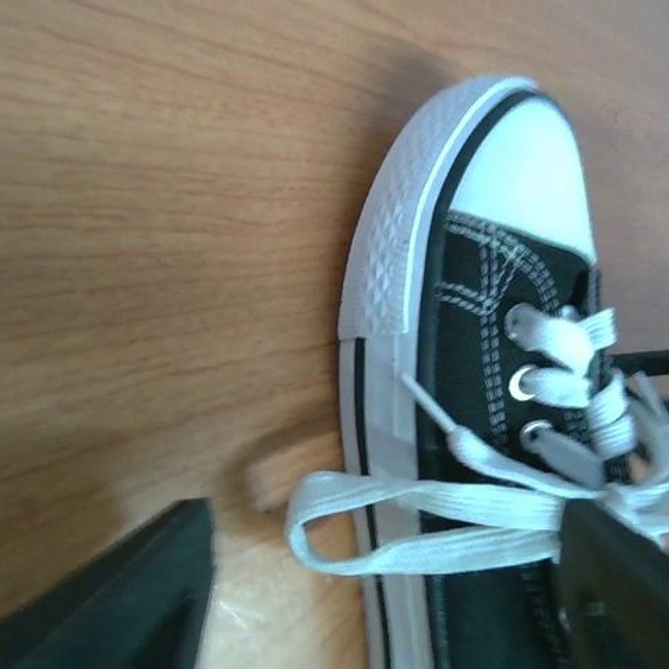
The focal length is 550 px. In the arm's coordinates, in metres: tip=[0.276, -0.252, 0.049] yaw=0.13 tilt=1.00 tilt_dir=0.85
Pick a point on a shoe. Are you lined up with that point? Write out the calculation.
Shoe: pixel (473, 324)
Going straight down, the gripper lands at: (248, 510)
Offset right in the picture ≈ 0.041 m
Offset up in the picture ≈ 0.044 m
Picture right, in the arm's axes = (cos(yaw), sin(yaw)) = (cos(0.13), sin(0.13)) = (0.992, 0.130)
Picture up, in the arm's axes = (-sin(yaw), cos(yaw)) = (-0.130, 0.992)
Move = offset right × picture right + offset up × picture up = 0.041 × (0.992, 0.130) + 0.044 × (-0.130, 0.992) = (0.035, 0.049) m
New position = tip + move = (0.276, -0.252) + (0.035, 0.049) = (0.311, -0.203) m
Distance to move = √(0.035² + 0.049²) = 0.060 m
Lined up (within 0.02 m)? 0.060 ≥ 0.02, so no
